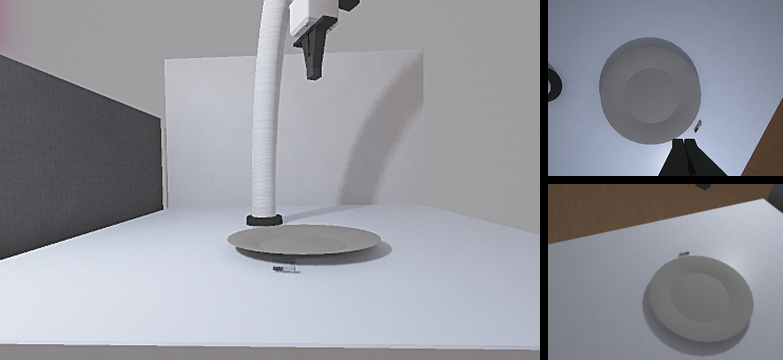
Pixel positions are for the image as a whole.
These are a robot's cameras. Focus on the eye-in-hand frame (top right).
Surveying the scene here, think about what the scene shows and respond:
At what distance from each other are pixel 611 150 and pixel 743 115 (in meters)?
0.378

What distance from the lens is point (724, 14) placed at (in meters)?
0.394

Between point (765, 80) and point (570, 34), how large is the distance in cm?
52.4

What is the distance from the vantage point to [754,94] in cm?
42.7

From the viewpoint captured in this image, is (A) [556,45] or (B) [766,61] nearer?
(A) [556,45]

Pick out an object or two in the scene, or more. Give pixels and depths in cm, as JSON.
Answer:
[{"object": "plate", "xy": [651, 95], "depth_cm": 41.1}, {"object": "bolt", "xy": [698, 127], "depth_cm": 42.5}]

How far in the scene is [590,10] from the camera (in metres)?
0.379

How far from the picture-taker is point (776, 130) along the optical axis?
146.0 cm

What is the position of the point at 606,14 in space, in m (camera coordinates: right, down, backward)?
(-0.145, -0.183, -0.382)

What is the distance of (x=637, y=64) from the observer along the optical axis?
15.50 inches

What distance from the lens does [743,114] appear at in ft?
1.422

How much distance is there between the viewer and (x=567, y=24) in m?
0.382

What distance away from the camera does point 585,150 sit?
42.9 centimetres

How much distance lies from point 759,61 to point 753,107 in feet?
0.413

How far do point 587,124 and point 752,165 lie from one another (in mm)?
1644

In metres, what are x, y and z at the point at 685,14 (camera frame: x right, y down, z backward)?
(0.052, -0.188, -0.390)
